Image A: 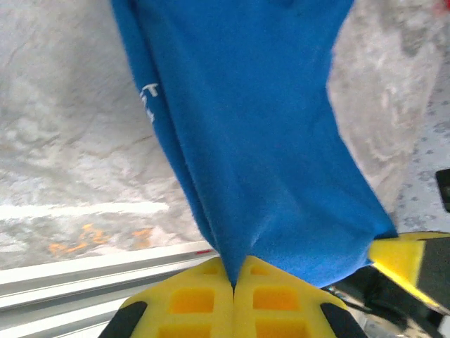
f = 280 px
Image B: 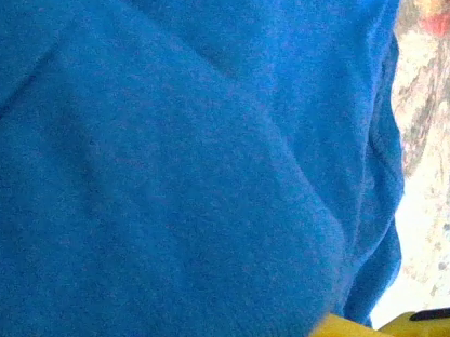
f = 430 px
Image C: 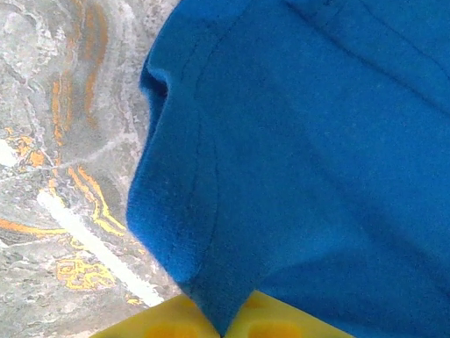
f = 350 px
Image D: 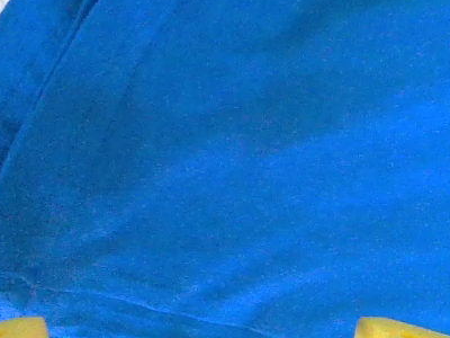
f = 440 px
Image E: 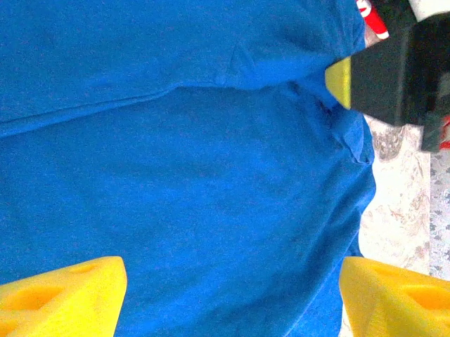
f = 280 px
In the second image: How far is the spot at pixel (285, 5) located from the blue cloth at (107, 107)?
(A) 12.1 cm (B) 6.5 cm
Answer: (B) 6.5 cm
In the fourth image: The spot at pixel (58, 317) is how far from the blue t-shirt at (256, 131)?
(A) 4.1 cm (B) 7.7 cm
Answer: (B) 7.7 cm
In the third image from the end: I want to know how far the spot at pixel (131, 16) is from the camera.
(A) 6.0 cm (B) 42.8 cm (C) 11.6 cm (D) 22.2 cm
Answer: (C) 11.6 cm
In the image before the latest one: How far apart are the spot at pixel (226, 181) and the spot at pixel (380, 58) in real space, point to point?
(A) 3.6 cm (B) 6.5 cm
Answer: (B) 6.5 cm
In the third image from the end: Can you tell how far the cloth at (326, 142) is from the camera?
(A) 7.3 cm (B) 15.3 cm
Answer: (B) 15.3 cm
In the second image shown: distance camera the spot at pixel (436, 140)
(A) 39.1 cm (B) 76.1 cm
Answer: (A) 39.1 cm
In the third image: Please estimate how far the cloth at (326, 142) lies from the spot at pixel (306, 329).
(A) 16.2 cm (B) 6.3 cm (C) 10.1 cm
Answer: (C) 10.1 cm
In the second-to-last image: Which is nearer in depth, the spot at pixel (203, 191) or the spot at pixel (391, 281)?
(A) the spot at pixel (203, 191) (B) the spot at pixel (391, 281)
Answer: (A) the spot at pixel (203, 191)
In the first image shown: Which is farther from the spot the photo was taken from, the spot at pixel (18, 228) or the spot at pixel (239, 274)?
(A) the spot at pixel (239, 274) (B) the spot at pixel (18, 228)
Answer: (B) the spot at pixel (18, 228)
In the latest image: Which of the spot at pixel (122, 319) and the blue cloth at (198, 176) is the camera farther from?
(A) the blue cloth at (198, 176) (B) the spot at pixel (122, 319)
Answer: (A) the blue cloth at (198, 176)
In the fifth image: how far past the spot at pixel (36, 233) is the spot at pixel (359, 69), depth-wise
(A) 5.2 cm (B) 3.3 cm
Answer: (A) 5.2 cm
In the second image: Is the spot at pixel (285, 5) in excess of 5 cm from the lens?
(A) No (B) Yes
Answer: (B) Yes
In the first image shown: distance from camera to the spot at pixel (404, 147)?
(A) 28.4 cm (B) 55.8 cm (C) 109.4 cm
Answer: (B) 55.8 cm
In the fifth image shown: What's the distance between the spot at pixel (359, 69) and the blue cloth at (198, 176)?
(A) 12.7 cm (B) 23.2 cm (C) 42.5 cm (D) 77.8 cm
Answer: (A) 12.7 cm
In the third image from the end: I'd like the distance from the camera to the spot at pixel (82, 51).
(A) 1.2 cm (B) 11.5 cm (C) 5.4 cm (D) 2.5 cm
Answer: (B) 11.5 cm
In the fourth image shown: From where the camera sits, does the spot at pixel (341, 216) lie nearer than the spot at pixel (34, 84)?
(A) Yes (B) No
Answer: (B) No
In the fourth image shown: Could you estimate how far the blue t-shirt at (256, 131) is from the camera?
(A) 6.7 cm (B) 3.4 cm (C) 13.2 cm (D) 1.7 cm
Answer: (C) 13.2 cm
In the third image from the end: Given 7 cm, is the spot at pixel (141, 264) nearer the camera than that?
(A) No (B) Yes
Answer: (A) No
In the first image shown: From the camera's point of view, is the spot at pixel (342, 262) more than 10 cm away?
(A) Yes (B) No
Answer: (A) Yes
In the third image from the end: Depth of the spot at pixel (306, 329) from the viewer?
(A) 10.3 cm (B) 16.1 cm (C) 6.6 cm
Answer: (C) 6.6 cm
